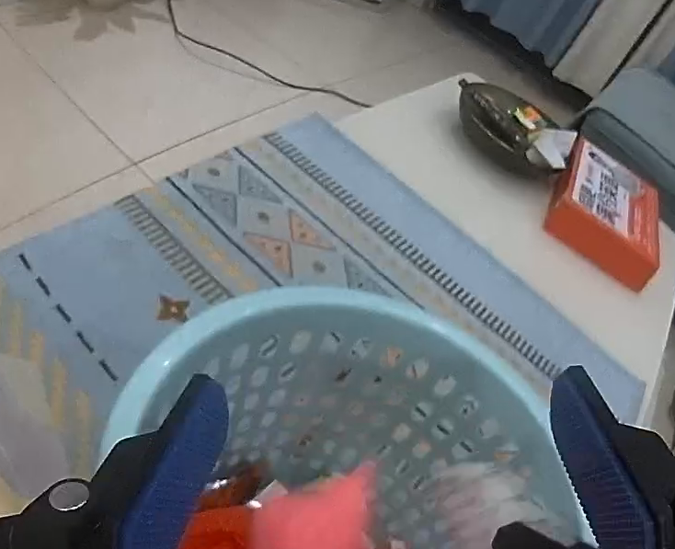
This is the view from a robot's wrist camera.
Say the depth of the spot at column 383, row 111.
(1) 51 centimetres
(2) 100 centimetres
2
distance camera the spot at column 6, row 310
(1) 51 centimetres
(2) 26 centimetres
(3) 14 centimetres
1
Please report the distance between the lens and the spot at column 74, row 24.
(1) 316 centimetres
(2) 73 centimetres
(3) 152 centimetres
3
please estimate depth for the spot at column 257, row 84
(1) 166 centimetres
(2) 245 centimetres
(3) 361 centimetres
1
camera to the spot at column 399, row 70 distance pls
(1) 205 centimetres
(2) 296 centimetres
1
Give the 3D distance separating the spot at column 9, row 270 and the spot at column 3, row 118.
(1) 30 centimetres
(2) 62 centimetres
(3) 90 centimetres
(4) 43 centimetres
3
What's the extra depth of the spot at column 3, row 118 beyond the spot at column 9, row 270?
(1) 14 centimetres
(2) 66 centimetres
(3) 31 centimetres
(4) 140 centimetres
2
need distance the spot at column 6, row 310 to the spot at column 257, row 84
(1) 684 centimetres
(2) 227 centimetres
(3) 394 centimetres
(4) 131 centimetres
4
